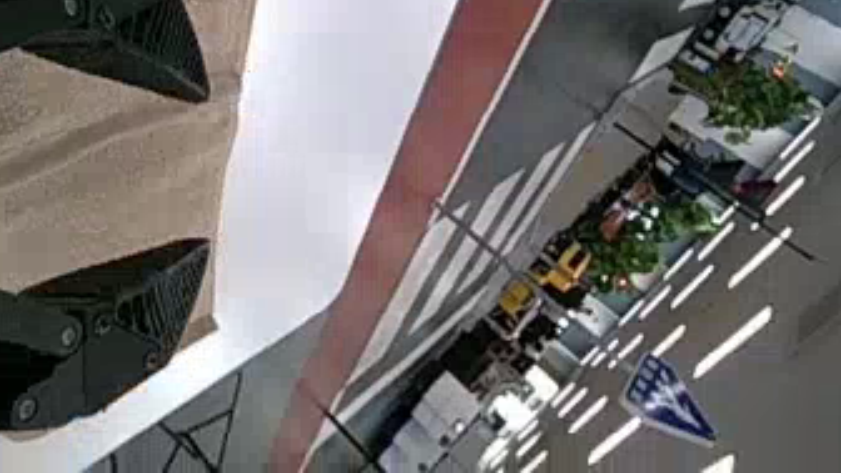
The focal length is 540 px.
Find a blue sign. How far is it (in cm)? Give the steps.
Position in the image: (657, 399)
Opposite edges: (632, 381), (704, 417)
Size in pixels = √((704 - 632)² + (417 - 381)²) = 80 px
Real size ≈ 41.5 cm
Depth = focal length · real size / size in pixels = 540 · 41.5 / 80 = 280.1 cm
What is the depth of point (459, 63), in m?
2.633
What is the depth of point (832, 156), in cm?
844.5
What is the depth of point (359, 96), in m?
0.463
